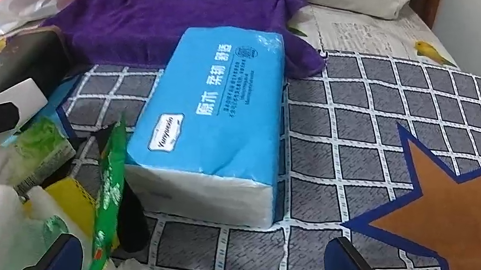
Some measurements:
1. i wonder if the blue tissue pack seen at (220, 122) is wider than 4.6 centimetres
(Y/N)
Y
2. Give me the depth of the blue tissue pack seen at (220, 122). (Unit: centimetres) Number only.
16.4
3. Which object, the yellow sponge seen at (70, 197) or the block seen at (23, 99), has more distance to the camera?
block
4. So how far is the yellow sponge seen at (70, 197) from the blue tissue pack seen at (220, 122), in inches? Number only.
4.3
